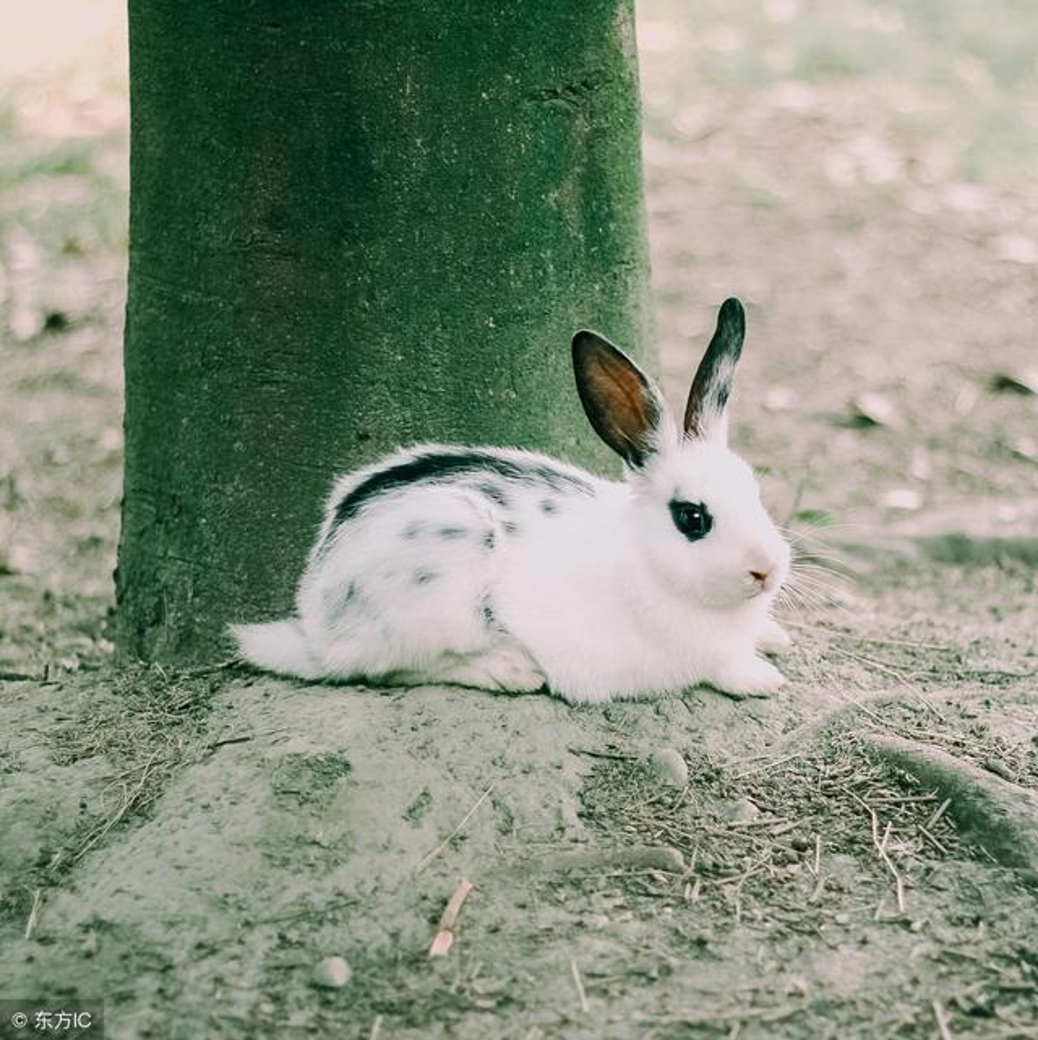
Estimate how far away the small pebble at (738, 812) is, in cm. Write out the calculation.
Edges: (721, 812), (760, 812)
Real size ≈ 7.9 cm
Size in the image = 760 - 721 = 39 px
Focal length ≈ 1580 px
Distance = focal length · real size / size in the image = 1580 · 7.9 / 39 = 320.1 cm
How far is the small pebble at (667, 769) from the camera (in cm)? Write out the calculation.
Edges: (670, 748), (670, 786)
Real size ≈ 8.0 cm
Size in the image = 786 - 748 = 38 px
Distance = focal length · real size / size in the image = 1580 · 8.0 / 38 = 332.6 cm
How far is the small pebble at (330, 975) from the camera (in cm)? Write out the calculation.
Edges: (312, 972), (352, 972)
Real size ≈ 7.0 cm
Size in the image = 352 - 312 = 40 px
Distance = focal length · real size / size in the image = 1580 · 7.0 / 40 = 276.5 cm
